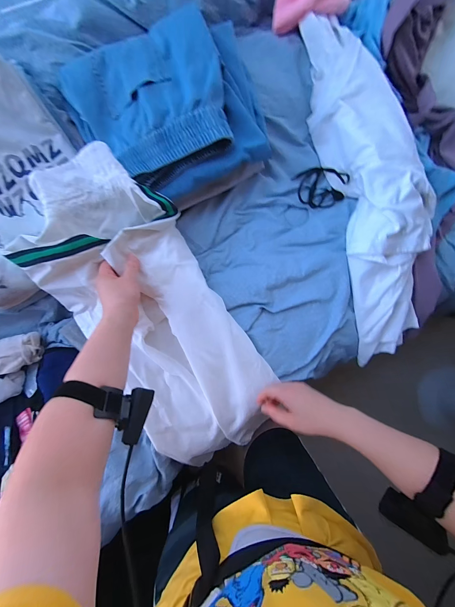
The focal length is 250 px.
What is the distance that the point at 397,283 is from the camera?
18.90 inches

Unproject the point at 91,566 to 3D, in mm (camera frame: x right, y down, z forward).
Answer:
(-119, 232, 217)

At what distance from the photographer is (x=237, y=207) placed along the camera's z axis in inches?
20.30

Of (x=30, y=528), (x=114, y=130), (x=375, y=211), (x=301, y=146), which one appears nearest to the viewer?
(x=30, y=528)

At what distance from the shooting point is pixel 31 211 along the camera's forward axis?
0.424 m

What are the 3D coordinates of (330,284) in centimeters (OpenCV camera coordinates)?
(20.7, -3.7, 50.7)

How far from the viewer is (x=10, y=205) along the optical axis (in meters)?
0.417

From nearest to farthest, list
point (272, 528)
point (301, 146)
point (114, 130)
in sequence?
1. point (272, 528)
2. point (114, 130)
3. point (301, 146)

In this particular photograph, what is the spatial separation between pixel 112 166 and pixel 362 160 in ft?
1.379

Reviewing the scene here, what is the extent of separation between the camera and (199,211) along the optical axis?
495 millimetres

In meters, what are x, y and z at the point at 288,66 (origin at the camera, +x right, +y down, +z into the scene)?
(0.112, -0.437, 0.471)

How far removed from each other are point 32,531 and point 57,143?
53.8cm

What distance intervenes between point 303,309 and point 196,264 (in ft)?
0.753

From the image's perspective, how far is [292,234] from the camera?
1.715ft

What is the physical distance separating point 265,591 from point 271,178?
1.912 ft

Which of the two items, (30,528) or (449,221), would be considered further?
(449,221)

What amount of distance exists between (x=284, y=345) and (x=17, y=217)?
51.9cm

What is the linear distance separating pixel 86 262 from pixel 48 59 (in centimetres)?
37.9

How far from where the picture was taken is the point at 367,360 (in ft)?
1.823

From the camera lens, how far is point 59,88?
43.0 cm

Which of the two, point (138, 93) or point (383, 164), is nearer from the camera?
point (138, 93)

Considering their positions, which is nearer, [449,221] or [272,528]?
[272,528]

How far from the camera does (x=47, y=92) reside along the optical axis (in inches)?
18.11
